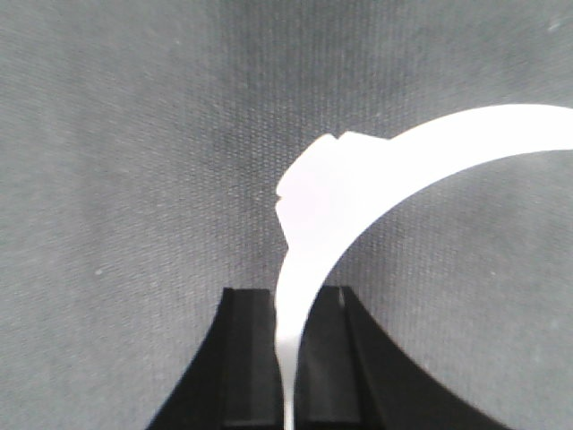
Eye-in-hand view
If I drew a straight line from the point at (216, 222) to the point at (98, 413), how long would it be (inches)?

Approximately 4.6 inches.

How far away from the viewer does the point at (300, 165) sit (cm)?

That's 15.5 centimeters.

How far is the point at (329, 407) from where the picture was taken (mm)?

The point at (329, 407) sits about 80 millimeters away.

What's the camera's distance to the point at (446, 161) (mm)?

Roughly 123 millimeters from the viewpoint.

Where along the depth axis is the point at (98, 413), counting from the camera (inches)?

Around 8.6 inches.

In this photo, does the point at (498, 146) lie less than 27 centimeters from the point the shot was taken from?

Yep

